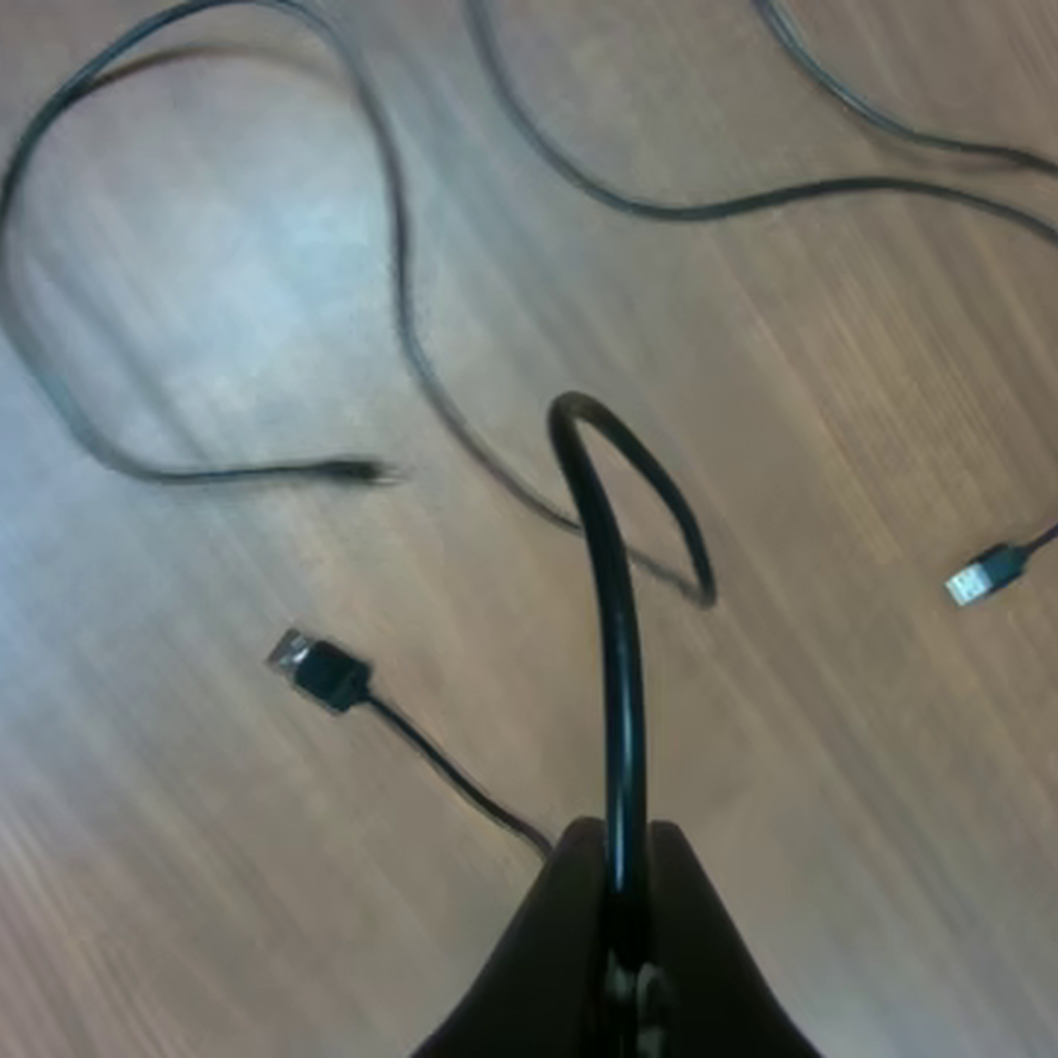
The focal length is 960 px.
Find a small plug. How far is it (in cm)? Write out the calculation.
Location: (994, 568)
Edges: (954, 596), (1025, 549)
Apparent size = √((1025 − 954)² + (596 − 549)²) = 85 px
Real size ≈ 3.4 cm
Depth = focal length × real size / apparent size = 960 × 3.4 / 85 = 38.4 cm
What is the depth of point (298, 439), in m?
0.33
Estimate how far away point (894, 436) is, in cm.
36.8
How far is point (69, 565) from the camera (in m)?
0.31
